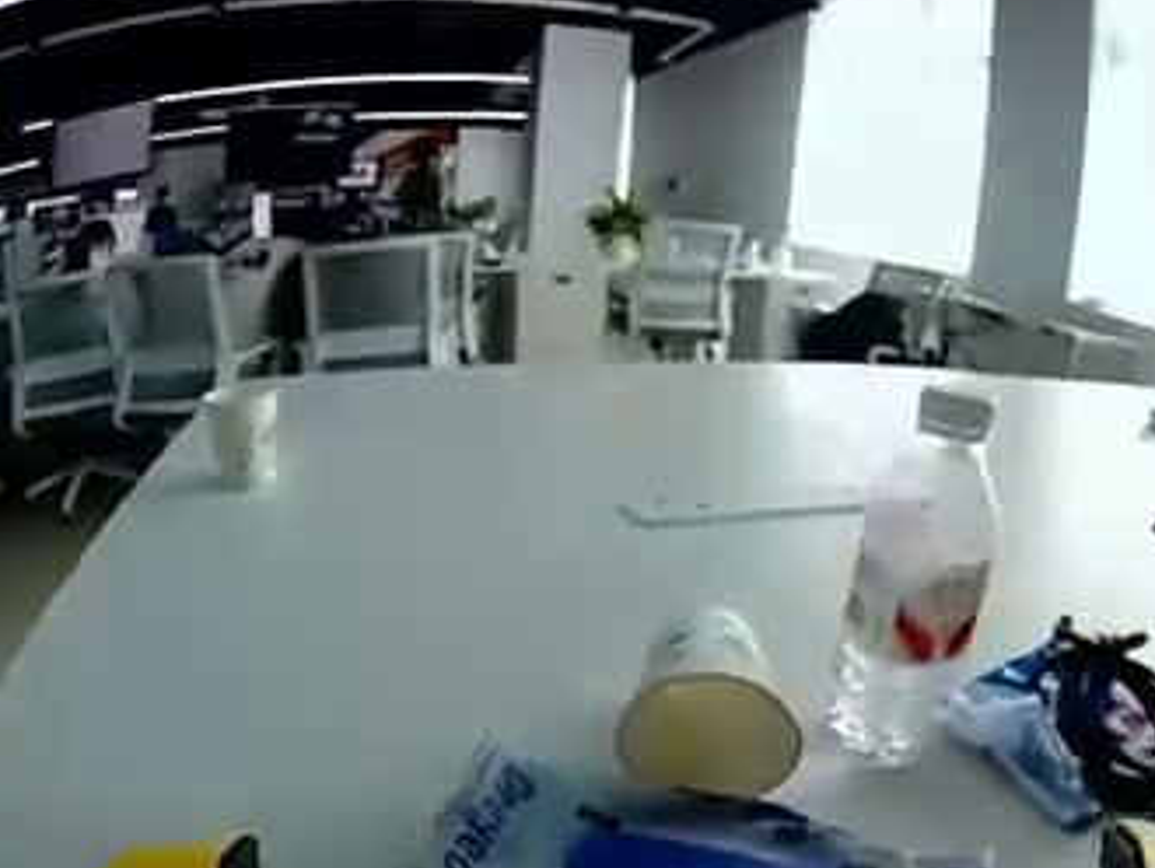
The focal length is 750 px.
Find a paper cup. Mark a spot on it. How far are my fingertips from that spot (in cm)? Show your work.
Where the fingertips would meet: at (643, 816), depth ≈ 12.4 cm
Paper cup: at (705, 722), depth ≈ 28.6 cm
Forward = object depth − fingertip depth = 28.6 − 12.4 = 16.2 cm
Right of the fingertips ≈ 2.1 cm
Down from the fingertips ≈ 2.6 cm
Distance = √(forward² + right² + down²) = √(16.2² + 2.1² + 2.6²) = 16.5 cm
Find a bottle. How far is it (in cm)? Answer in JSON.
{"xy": [929, 512], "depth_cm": 28.5}
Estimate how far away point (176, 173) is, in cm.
421.8
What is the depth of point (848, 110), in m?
3.727
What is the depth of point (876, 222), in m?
3.674
